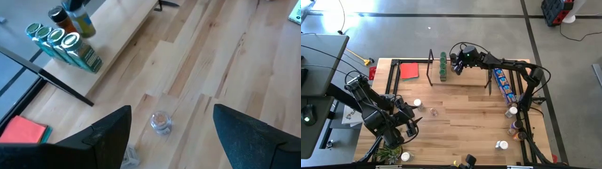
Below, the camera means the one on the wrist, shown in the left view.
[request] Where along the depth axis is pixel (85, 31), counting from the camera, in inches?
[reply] 16.8 inches.
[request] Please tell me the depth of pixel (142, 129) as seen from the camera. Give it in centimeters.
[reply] 39.2 centimeters.
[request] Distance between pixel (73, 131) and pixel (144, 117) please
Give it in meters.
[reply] 0.190 meters.
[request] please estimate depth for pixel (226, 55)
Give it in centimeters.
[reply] 43.8 centimeters.
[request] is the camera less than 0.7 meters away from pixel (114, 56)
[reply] Yes.
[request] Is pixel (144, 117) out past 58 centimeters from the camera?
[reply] No.
